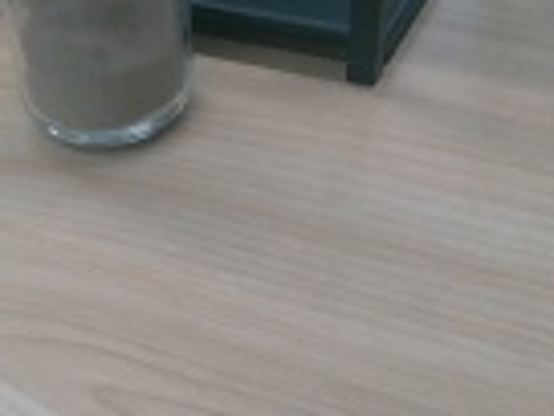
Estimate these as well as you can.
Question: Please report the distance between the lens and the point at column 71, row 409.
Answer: 19.3 centimeters or so.

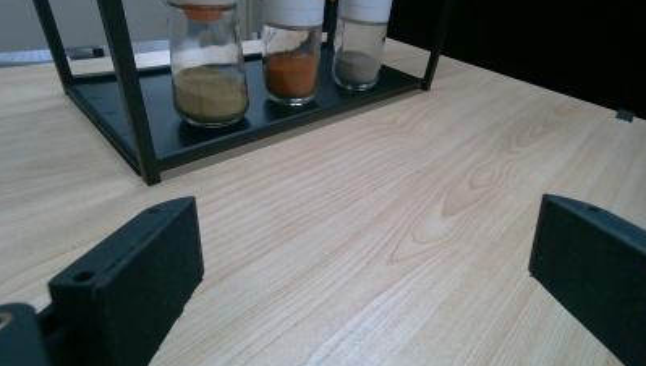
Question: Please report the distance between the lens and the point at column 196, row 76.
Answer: 28.4 centimeters or so.

